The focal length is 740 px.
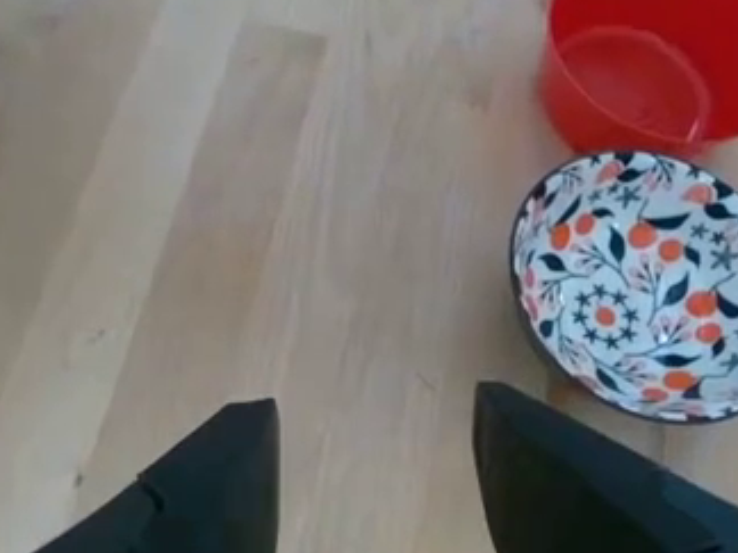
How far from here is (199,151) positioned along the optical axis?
0.362 m

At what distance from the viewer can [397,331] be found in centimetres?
34.0

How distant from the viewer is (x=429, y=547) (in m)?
0.304

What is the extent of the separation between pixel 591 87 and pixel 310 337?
211mm

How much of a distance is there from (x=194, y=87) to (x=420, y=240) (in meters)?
0.141

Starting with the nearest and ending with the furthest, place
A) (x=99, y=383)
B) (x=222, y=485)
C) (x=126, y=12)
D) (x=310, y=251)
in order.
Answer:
(x=222, y=485) → (x=99, y=383) → (x=310, y=251) → (x=126, y=12)

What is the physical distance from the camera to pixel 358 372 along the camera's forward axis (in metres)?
0.330

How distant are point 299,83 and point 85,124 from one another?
0.368 ft

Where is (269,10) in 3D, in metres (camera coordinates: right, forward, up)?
(-0.055, 0.405, 0.148)

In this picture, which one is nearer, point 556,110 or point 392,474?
point 392,474

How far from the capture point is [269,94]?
1.255 ft

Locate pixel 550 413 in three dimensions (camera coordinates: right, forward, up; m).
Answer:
(0.023, 0.095, -0.017)

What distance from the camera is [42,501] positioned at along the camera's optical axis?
0.286m

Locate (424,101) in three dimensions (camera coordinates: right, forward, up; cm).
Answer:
(2.9, 39.5, 9.3)

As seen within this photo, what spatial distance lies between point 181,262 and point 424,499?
0.495 feet

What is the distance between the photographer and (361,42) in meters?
0.405

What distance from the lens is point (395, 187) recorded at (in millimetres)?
371

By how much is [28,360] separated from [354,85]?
214 millimetres

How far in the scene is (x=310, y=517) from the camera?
30.1cm

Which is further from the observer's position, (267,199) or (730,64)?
(730,64)

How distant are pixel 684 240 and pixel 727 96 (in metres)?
0.101

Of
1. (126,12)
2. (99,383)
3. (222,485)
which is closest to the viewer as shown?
(222,485)
